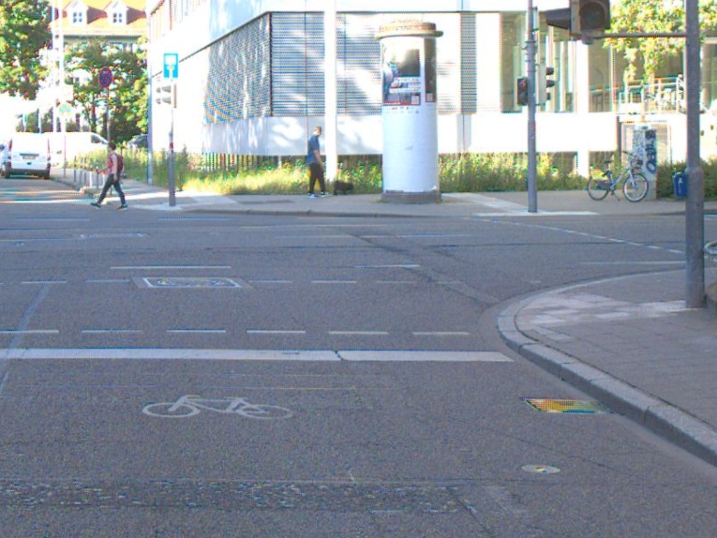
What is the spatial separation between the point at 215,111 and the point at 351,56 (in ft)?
49.5

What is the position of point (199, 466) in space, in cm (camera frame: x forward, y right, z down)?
(748, -78, 92)

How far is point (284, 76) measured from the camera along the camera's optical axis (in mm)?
46842

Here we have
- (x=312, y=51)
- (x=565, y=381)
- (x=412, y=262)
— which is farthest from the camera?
(x=312, y=51)

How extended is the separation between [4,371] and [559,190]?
30.4 m

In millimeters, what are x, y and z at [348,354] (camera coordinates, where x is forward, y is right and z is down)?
(11568, -81, 614)

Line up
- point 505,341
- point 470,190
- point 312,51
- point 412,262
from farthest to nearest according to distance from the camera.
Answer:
point 312,51 > point 470,190 > point 412,262 > point 505,341

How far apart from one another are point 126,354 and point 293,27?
3647cm

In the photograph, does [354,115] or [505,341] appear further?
[354,115]

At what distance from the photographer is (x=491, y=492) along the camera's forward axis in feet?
23.4

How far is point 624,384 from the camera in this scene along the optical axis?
9.98 metres

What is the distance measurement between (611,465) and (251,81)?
44.1m

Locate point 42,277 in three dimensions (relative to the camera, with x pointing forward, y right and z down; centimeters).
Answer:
(1698, -358, 10)

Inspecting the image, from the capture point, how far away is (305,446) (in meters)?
7.92

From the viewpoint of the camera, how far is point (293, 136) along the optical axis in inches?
1847

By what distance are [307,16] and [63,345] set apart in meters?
36.3

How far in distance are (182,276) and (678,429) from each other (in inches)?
360

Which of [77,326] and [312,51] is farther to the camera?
[312,51]

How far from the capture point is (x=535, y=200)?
112 feet

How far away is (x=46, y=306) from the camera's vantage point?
46.8 ft

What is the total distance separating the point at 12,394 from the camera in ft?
30.8

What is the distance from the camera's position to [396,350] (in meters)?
11.7

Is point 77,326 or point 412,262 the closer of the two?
point 77,326
